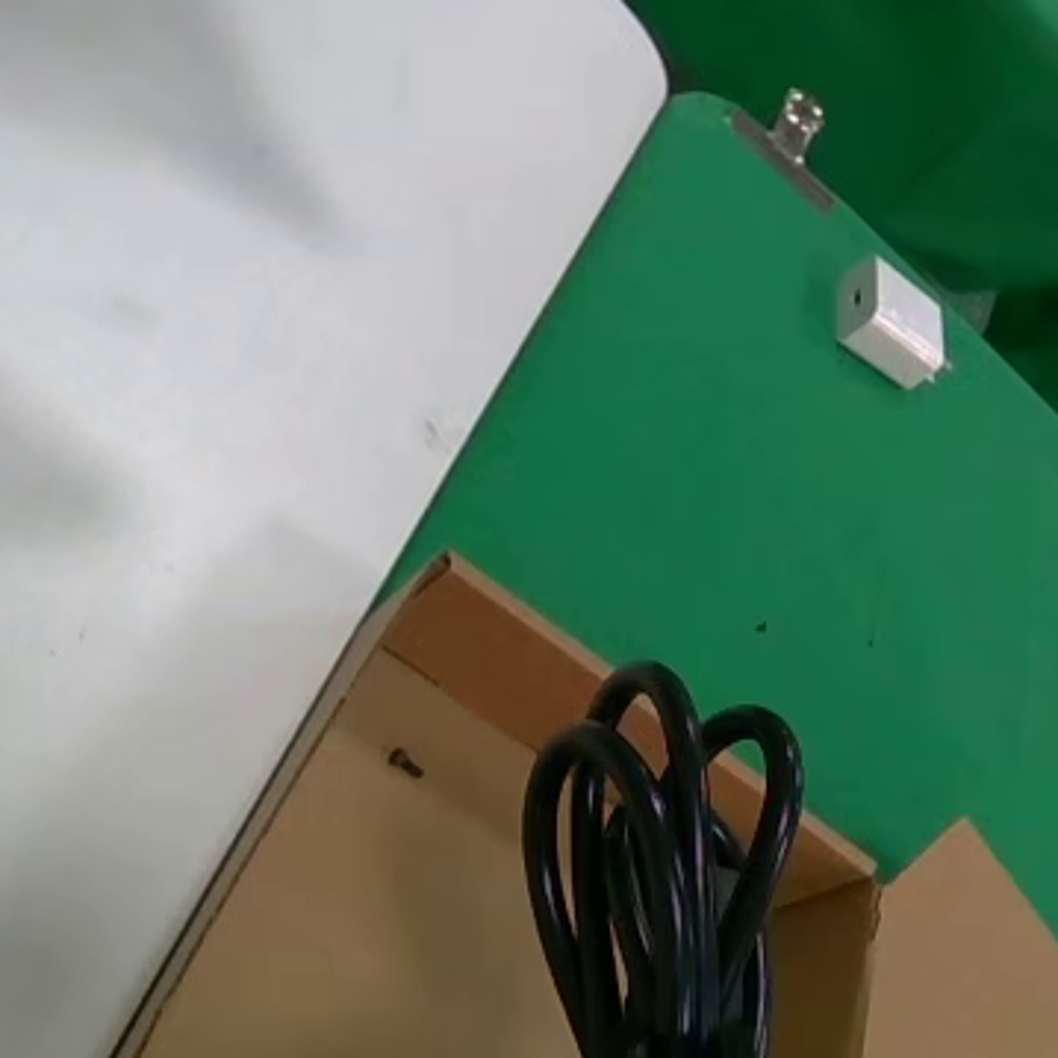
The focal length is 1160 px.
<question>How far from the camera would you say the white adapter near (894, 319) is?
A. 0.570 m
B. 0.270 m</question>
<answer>A.</answer>
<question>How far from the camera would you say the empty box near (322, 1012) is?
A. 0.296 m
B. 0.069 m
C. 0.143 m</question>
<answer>A.</answer>
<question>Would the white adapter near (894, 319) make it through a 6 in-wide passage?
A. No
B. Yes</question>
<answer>B.</answer>
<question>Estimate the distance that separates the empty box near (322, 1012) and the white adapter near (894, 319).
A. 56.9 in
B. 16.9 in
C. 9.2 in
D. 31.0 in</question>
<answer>B.</answer>
